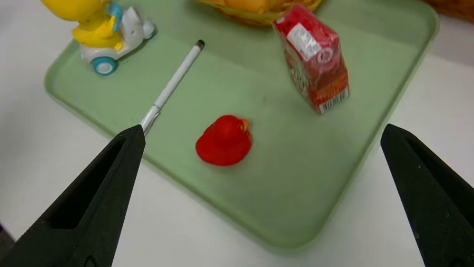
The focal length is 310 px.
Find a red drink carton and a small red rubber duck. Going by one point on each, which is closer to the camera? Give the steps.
Red drink carton: pixel (310, 40), depth: about 20.5 cm
Small red rubber duck: pixel (223, 145), depth: about 26.4 cm
Compare the depths: 20.5 < 26.4
Closer: red drink carton
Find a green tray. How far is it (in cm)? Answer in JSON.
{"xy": [278, 192], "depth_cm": 26.6}
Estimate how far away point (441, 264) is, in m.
0.08
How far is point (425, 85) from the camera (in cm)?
26.9
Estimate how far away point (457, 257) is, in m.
0.07
